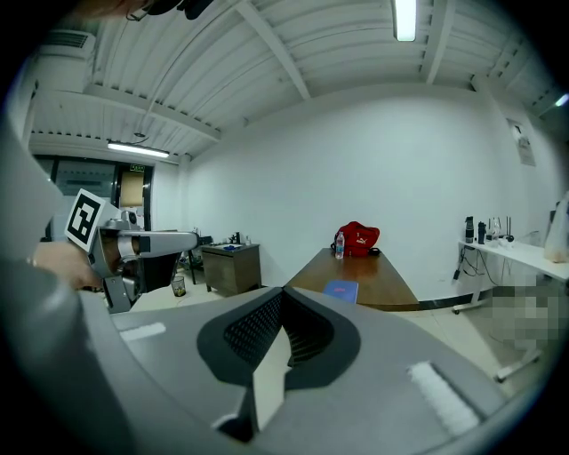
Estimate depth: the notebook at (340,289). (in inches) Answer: Close to 22.0 inches.
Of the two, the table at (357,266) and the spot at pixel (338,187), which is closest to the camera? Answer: The table at (357,266) sits closer.
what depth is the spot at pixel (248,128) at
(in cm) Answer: 192.1 centimetres, roughly.
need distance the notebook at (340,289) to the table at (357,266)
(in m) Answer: I get 0.365 metres.
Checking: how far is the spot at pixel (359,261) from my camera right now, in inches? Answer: I'd estimate 36.0 inches.
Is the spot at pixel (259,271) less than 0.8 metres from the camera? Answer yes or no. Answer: No.
